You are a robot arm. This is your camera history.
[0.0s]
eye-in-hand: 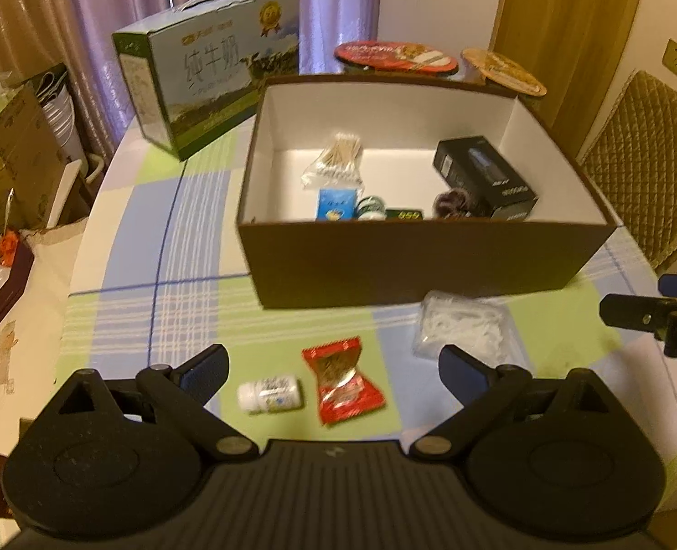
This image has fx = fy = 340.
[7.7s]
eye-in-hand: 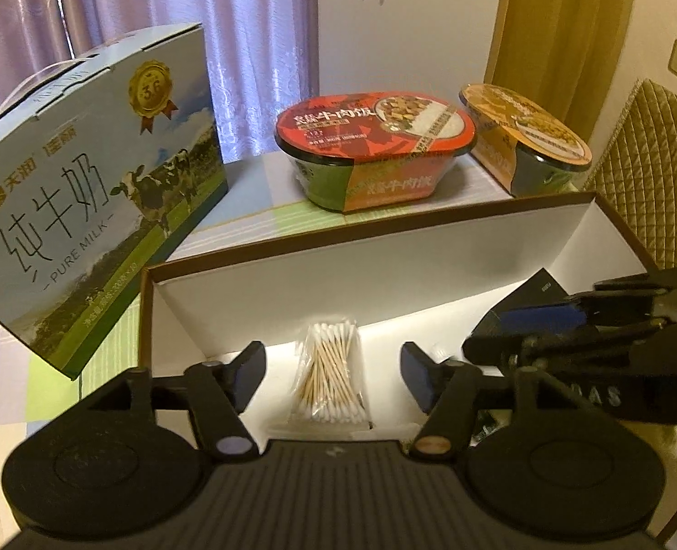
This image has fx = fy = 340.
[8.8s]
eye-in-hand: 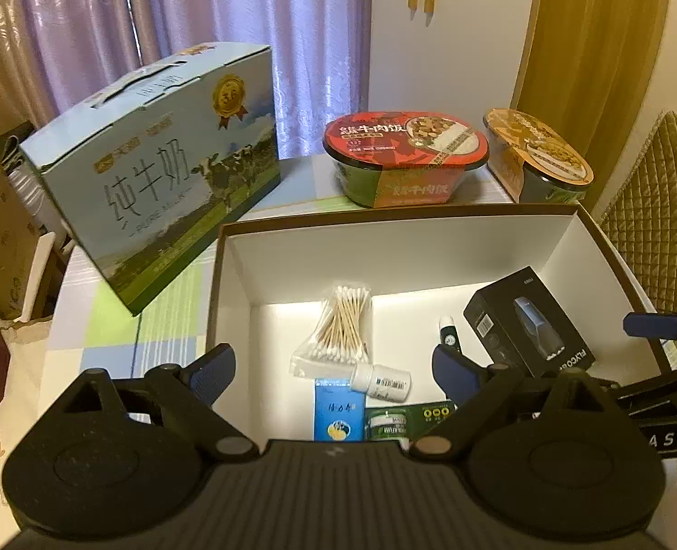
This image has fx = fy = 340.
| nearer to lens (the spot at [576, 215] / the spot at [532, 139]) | The spot at [576, 215]. |
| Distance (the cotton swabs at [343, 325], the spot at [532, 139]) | 38.2 cm. |
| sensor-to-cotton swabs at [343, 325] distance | 30.8 cm. |
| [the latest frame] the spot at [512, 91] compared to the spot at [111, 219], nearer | The spot at [111, 219]. |
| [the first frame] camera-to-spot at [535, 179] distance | 36.3 cm. |
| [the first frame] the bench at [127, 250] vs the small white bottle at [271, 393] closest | The small white bottle. |
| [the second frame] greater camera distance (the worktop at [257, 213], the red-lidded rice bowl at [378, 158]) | The worktop. |
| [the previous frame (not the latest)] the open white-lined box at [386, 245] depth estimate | 20.0 cm. |
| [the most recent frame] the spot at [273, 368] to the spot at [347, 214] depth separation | 4.1 cm. |
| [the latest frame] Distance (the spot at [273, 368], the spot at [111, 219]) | 20.7 cm. |
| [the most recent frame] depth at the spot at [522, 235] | 29.6 cm. |
